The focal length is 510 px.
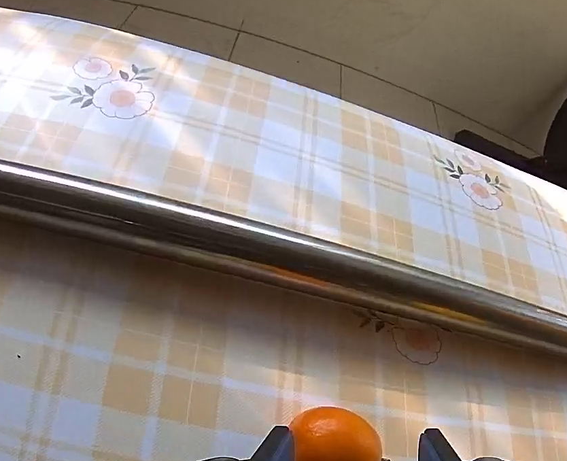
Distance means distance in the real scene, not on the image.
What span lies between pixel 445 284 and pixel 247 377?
0.112 metres

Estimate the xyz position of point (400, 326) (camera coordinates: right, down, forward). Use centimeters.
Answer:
(6.2, 5.0, 26.0)

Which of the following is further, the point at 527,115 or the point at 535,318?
the point at 527,115

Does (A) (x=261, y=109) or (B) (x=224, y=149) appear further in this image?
(A) (x=261, y=109)

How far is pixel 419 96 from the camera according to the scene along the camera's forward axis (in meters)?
1.464

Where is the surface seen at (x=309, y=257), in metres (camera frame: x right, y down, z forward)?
(0.012, 0.012, 0.235)

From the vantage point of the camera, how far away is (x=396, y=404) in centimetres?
22.9

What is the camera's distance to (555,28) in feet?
4.008

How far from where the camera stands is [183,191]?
0.892 feet

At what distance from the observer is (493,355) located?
26.8 cm

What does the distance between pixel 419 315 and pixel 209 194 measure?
0.129 m

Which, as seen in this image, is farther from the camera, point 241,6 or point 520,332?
point 241,6

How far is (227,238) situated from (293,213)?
70 millimetres

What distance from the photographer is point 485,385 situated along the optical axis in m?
0.253

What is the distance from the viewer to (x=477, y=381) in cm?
25.4

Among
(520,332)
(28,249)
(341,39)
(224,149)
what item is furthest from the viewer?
(341,39)

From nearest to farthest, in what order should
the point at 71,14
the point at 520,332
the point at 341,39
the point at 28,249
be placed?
the point at 28,249
the point at 520,332
the point at 71,14
the point at 341,39

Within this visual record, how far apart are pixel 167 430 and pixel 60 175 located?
0.120 meters

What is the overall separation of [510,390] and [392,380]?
0.079m

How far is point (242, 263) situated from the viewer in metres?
0.232

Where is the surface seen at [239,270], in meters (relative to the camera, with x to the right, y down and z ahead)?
(-0.020, 0.018, 0.233)

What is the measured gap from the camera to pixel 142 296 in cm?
22.3

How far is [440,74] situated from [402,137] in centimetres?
114.1
